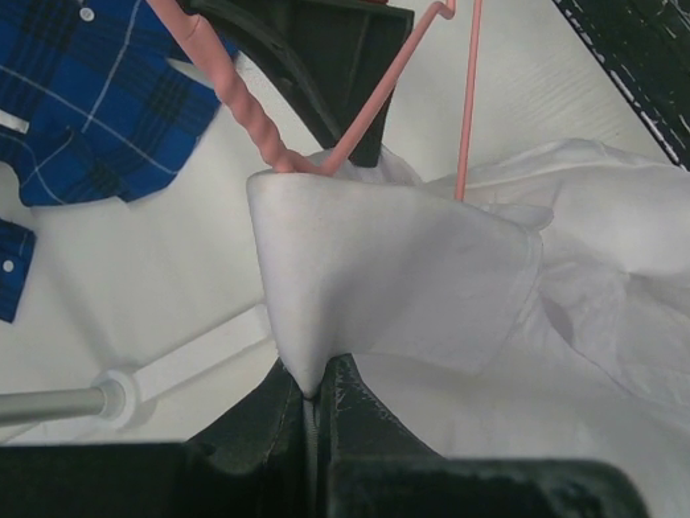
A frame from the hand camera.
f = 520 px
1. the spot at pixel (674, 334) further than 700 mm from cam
No
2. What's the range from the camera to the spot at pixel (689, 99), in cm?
37.5 cm
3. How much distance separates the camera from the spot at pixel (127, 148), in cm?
52.3 cm
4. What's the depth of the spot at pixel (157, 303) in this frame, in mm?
494 mm
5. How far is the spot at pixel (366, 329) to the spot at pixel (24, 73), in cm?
52.0 cm
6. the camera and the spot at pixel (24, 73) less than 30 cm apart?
No
